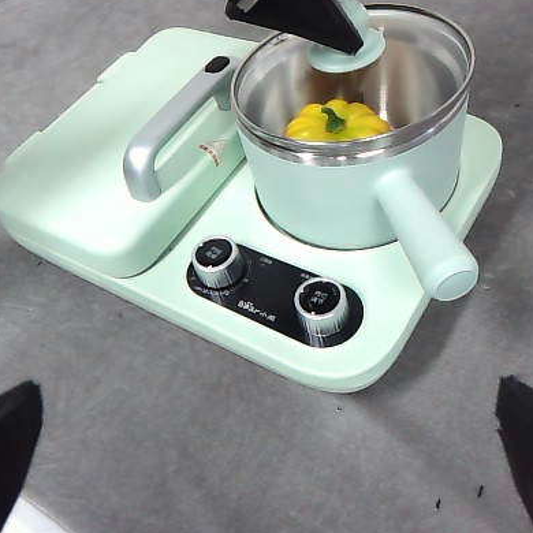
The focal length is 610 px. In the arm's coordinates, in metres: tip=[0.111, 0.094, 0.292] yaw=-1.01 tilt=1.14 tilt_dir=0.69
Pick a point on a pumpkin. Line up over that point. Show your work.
Pumpkin: at (336, 122)
Spot straight below the gripper: below the picture
Error right in the picture ≈ 0.011 m
Error up in the picture ≈ 0.267 m
Picture right, in the arm's axes = (cos(yaw), sin(yaw)) = (cos(-1.01), sin(-1.01)) = (0.532, -0.847)
Picture up, in the arm's axes = (-sin(yaw), cos(yaw)) = (0.847, 0.532)
Move = error right × picture right + error up × picture up = 0.011 × (0.532, -0.847) + 0.267 × (0.847, 0.532) = (0.232, 0.133) m
Target = tip + move = (0.111, 0.094) + (0.232, 0.133) = (0.343, 0.227) m
Distance to move = √(0.232² + 0.133²) = 0.267 m
Lined up already (within 0.02 m)? 0.267 ≥ 0.02, so no
